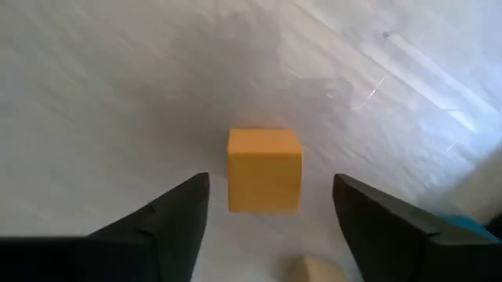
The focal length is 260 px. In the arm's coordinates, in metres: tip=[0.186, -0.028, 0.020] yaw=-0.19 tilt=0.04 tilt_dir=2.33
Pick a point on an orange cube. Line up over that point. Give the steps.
Orange cube: at (263, 170)
Where the gripper would land: (274, 185)
Offset right in the picture ~ -0.005 m
Offset up in the picture ~ 0.011 m
Picture right, in the arm's axes = (cos(yaw), sin(yaw)) = (cos(-0.19), sin(-0.19)) = (0.982, -0.189)
Picture up, in the arm's axes = (-sin(yaw), cos(yaw)) = (0.189, 0.982)
Move = offset right * picture right + offset up * picture up = -0.005 * (0.982, -0.189) + 0.011 * (0.189, 0.982) = (-0.003, 0.012) m
Goal = tip + move = (0.186, -0.028) + (-0.003, 0.012) = (0.183, -0.016) m
Distance to move = sqrt((-0.003)**2 + 0.012**2) = 0.012 m
Lined up already (within 0.02 m)? 0.012 < 0.02, so yes
